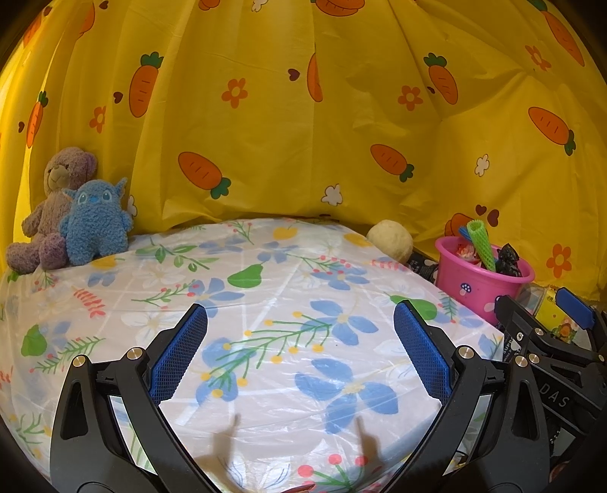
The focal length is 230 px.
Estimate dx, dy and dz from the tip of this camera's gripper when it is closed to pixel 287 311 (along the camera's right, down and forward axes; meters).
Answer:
(-0.018, 0.065, 0.189)

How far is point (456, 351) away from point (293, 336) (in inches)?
9.24

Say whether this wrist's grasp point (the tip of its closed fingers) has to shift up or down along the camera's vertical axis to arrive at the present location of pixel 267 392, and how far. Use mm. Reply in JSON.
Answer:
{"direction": "down", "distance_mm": 115}

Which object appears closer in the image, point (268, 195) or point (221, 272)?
point (221, 272)

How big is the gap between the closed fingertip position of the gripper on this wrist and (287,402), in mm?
131

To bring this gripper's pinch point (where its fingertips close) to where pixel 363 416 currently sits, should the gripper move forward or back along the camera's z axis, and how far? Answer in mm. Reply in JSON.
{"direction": "forward", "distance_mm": 36}

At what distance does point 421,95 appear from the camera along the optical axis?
1.748ft

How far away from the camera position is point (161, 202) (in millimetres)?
470

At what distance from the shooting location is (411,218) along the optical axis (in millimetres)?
750

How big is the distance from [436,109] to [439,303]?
62.3 centimetres

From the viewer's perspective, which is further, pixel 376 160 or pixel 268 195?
pixel 376 160

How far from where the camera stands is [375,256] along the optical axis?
50.8cm

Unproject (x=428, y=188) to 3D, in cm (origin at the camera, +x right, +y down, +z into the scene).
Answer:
(43.9, -18.3, 69.4)

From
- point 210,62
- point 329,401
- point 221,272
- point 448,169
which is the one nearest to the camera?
point 329,401

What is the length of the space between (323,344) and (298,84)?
0.519 meters

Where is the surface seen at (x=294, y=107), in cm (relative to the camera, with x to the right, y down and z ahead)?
(-1.4, -31.0, 46.8)

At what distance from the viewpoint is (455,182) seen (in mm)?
595

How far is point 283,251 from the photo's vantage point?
510 mm

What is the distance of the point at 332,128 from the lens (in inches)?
21.61

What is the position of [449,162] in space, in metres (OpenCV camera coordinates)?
(0.486, -0.257, 0.607)

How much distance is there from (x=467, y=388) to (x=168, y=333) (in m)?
0.112

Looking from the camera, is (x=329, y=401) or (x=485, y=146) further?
(x=485, y=146)

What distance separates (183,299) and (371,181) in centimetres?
61.5

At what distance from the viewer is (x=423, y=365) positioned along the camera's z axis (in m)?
0.073

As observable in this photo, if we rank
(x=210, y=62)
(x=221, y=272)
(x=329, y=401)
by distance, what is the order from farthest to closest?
1. (x=210, y=62)
2. (x=221, y=272)
3. (x=329, y=401)

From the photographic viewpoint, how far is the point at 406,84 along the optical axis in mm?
518

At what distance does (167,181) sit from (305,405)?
551mm
